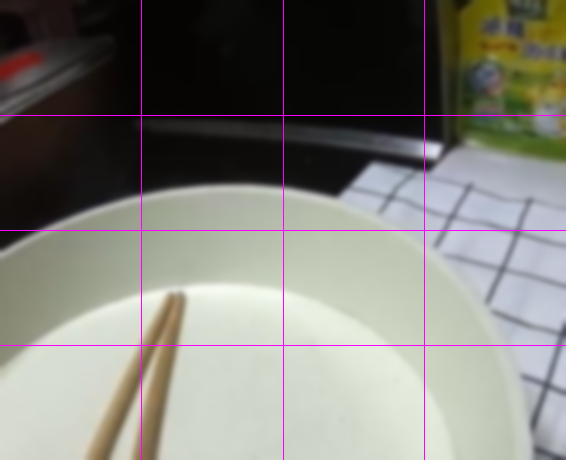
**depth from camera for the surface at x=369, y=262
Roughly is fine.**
23cm

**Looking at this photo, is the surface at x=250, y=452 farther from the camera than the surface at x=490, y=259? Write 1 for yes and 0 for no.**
0

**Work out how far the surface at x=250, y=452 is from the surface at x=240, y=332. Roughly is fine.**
7cm

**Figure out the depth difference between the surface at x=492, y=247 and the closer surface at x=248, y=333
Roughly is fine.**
6cm

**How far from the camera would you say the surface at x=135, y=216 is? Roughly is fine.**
28cm

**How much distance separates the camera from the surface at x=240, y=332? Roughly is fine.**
26cm

